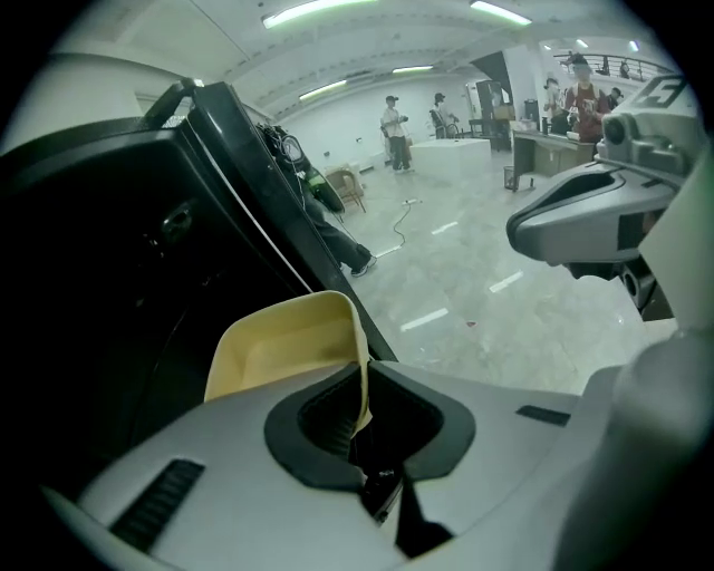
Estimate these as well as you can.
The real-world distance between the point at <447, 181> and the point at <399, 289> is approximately 88in.
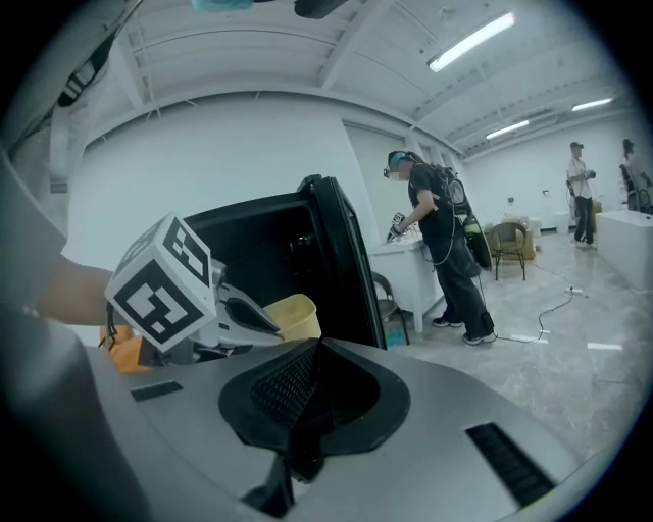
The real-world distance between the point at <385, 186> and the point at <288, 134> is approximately 50in.
